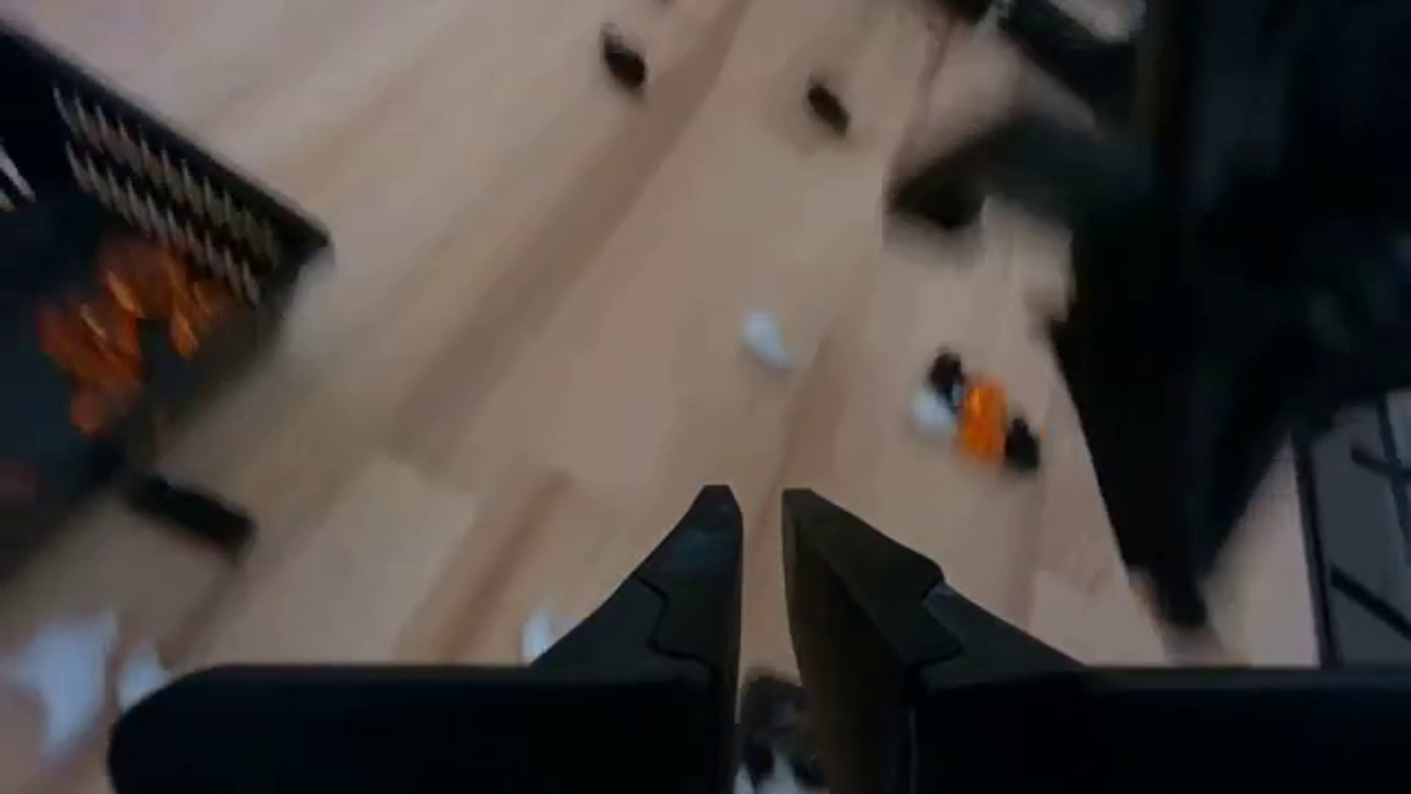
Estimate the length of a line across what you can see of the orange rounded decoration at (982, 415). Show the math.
True span: about 4.0 cm
Edges: (980, 457), (985, 380)
Span in the image = sqrt((985 - 980)^2 + (457 - 380)^2) = 77 px
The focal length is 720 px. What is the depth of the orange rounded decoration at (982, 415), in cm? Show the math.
Depth = focal length * true span / span in the image = 720 * 4.0 / 77 = 37.4 cm
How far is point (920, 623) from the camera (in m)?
0.066
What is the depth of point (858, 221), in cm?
39.4
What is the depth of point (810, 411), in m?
0.322
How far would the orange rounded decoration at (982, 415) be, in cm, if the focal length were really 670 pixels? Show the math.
Depth = focal length * true span / span in the image = 670 * 4.0 / 77 = 34.8 cm
